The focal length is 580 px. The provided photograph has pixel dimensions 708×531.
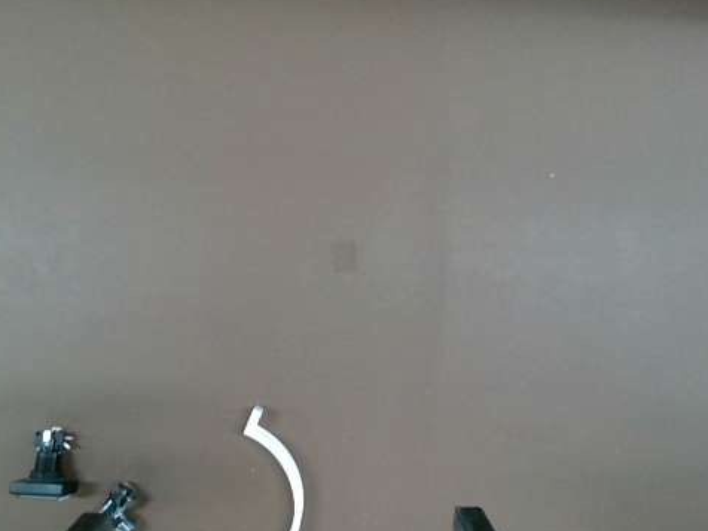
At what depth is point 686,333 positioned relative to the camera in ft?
1.840

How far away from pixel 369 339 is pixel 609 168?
0.924 feet

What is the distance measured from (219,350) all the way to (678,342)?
1.440 feet

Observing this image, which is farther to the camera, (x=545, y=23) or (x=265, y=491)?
(x=545, y=23)

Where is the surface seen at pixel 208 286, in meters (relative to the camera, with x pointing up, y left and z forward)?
(-0.020, 0.139, 0.546)

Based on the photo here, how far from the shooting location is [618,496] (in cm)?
54.6

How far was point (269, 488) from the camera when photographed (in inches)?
21.00

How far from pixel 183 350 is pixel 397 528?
10.49 inches

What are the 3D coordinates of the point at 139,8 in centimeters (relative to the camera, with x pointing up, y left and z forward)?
(25.0, 21.0, 56.5)

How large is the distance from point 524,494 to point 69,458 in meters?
0.438

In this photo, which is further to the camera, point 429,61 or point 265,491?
point 429,61

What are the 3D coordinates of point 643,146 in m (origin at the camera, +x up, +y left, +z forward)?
(0.113, -0.276, 0.573)

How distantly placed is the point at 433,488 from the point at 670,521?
228mm

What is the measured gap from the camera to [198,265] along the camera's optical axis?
0.547m

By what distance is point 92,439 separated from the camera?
530 mm

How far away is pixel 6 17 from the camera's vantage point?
22.00 inches

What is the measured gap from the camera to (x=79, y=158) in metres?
0.551

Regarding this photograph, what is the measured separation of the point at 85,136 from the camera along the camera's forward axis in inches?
21.76

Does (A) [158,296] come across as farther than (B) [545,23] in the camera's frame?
No

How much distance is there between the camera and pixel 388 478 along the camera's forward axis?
1.768ft

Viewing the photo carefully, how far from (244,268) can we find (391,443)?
219mm
